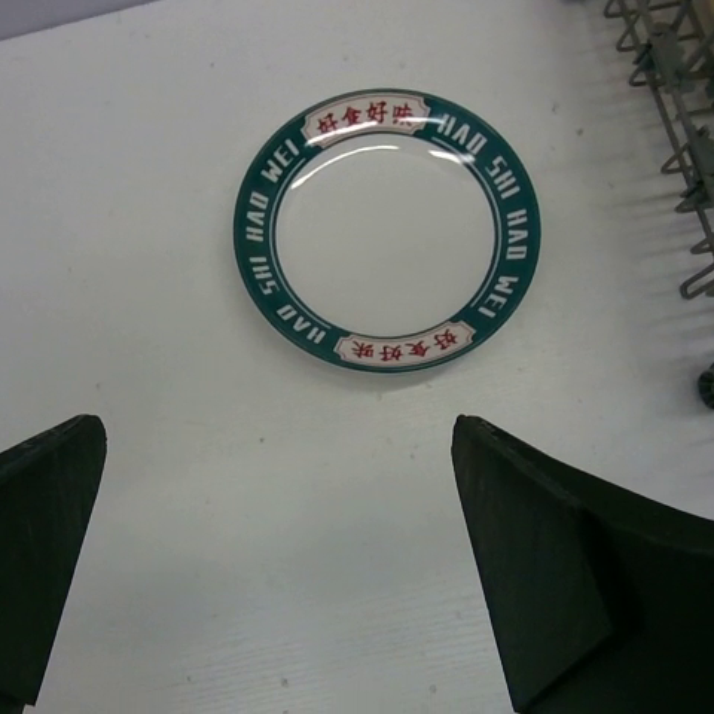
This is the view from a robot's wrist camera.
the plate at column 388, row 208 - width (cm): 20.0
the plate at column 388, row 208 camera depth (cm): 40.6
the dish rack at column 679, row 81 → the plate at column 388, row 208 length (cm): 18.8
